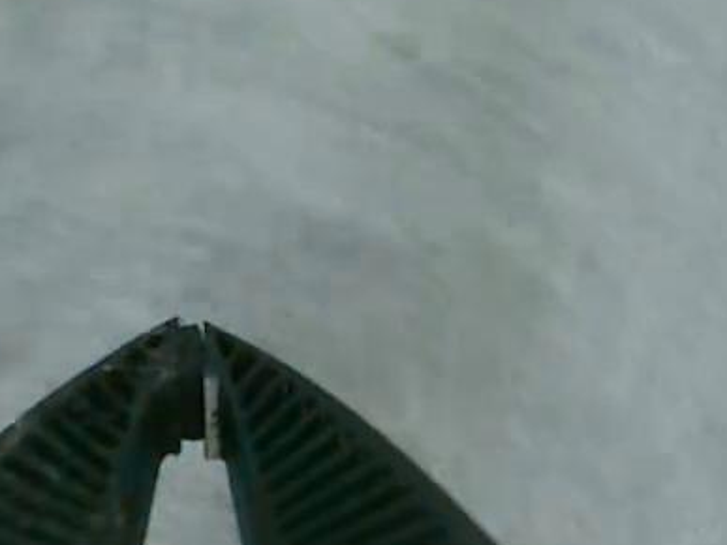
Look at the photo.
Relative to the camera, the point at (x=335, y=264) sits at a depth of 7.9 in.
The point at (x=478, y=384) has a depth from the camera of 8.4 in.
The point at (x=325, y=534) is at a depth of 3.7 in.
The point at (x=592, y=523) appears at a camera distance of 8.8 in.
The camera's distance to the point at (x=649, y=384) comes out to 9.2 in.
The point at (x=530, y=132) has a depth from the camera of 8.8 in.
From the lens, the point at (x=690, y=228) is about 9.5 in away.
